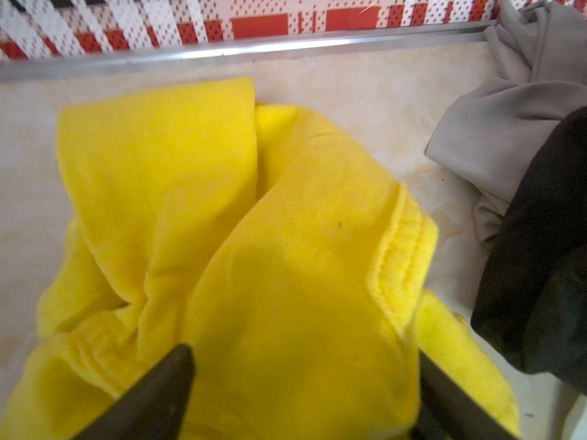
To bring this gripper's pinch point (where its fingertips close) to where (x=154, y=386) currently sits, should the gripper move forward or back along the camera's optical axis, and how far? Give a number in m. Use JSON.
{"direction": "back", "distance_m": 0.023}

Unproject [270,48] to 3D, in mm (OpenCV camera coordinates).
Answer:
(-28, -193, 295)

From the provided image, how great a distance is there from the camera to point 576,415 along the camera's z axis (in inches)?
6.98

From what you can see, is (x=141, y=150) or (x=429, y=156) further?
(x=429, y=156)

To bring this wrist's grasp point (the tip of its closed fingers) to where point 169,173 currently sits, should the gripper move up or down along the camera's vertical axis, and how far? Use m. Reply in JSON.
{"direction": "up", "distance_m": 0.075}

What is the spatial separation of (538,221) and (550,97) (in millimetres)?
146

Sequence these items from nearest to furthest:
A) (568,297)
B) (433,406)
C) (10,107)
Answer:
(433,406) < (568,297) < (10,107)

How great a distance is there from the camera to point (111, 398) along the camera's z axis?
119 mm

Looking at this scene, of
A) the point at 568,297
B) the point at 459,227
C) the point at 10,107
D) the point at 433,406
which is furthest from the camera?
the point at 10,107

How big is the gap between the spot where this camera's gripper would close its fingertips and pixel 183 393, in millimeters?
39

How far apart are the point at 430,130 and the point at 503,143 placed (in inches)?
2.42

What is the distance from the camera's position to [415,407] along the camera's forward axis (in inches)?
2.63

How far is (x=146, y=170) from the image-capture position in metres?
0.138

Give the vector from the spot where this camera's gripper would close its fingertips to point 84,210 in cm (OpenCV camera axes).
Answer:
(-10.8, -5.5, 3.3)

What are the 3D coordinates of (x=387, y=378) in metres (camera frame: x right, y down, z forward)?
(0.026, 0.041, 0.069)

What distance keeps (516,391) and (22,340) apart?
374 mm

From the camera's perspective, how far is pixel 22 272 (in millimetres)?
199

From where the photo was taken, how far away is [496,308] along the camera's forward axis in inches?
6.95

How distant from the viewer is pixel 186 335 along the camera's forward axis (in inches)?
4.42

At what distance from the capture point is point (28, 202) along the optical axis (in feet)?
0.709

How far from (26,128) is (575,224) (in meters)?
0.454

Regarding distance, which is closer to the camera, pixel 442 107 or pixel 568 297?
pixel 568 297

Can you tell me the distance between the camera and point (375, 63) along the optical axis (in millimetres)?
273

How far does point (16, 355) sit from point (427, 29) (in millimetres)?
513

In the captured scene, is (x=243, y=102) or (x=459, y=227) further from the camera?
(x=459, y=227)

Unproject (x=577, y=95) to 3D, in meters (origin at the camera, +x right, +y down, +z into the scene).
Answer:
(0.256, -0.105, 0.221)

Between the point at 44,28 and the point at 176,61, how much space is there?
146 millimetres
